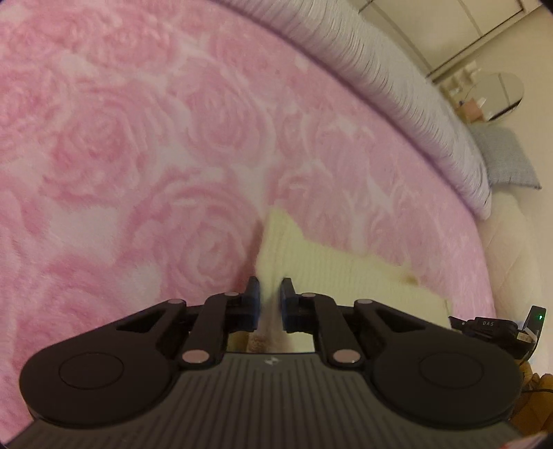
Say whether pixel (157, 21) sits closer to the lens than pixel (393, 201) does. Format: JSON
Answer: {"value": true}
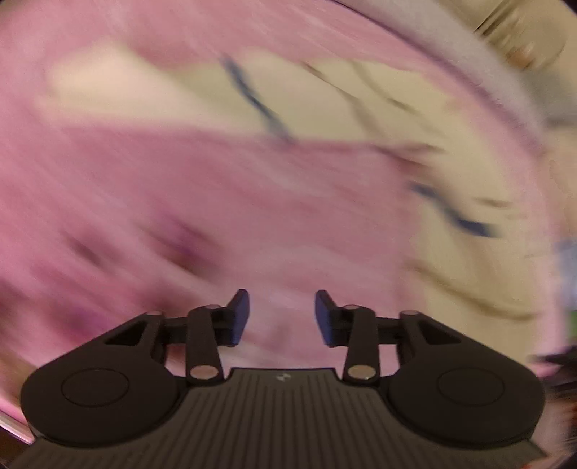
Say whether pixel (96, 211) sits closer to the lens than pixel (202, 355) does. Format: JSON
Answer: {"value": false}
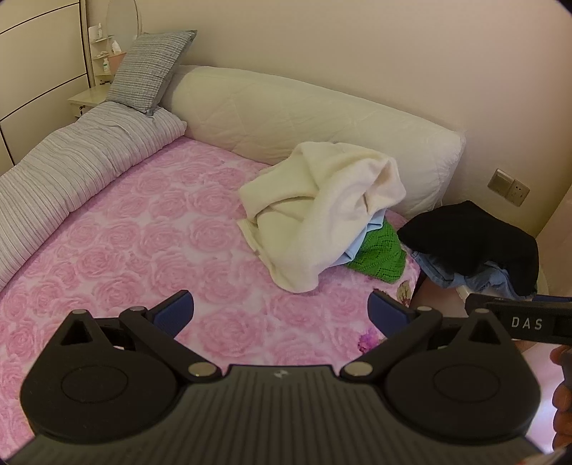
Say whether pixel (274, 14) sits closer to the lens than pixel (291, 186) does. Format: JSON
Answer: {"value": false}
